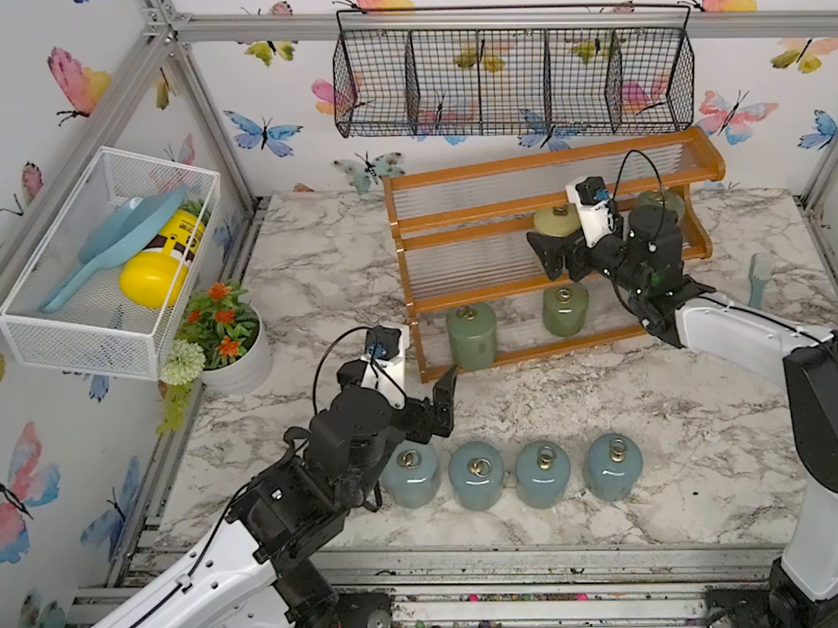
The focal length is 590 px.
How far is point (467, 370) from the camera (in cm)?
96.3
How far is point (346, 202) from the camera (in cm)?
124.2
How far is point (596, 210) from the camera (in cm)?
78.4
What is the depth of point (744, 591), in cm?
77.2
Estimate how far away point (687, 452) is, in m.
0.901
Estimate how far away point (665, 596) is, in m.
0.785
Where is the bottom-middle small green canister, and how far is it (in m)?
(564, 317), 0.978 m
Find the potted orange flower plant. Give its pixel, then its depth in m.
(222, 343), 0.867 m
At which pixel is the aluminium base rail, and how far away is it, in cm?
(528, 603), 77.8 cm
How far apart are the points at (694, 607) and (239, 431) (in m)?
0.700
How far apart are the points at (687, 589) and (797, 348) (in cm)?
43.1
